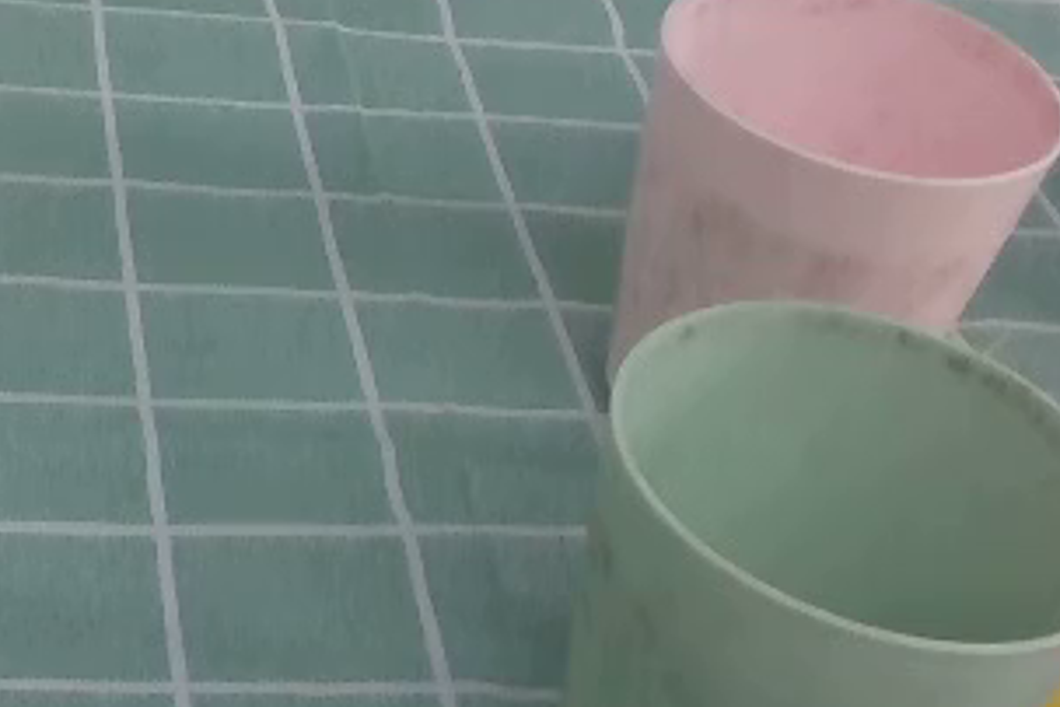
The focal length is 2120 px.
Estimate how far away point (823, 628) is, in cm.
29.9
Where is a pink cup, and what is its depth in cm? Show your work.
Position in the image: (834, 183)
Opposite edges: (635, 175), (1017, 224)
Apparent size = √((1017 - 635)² + (224 - 175)²) = 385 px
Real size ≈ 7.5 cm
Distance from the camera = focal length × real size / apparent size = 2120 × 7.5 / 385 = 41.3 cm
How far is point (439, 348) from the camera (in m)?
0.48
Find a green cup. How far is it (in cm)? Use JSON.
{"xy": [827, 635], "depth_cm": 30.0}
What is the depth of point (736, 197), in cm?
41.5
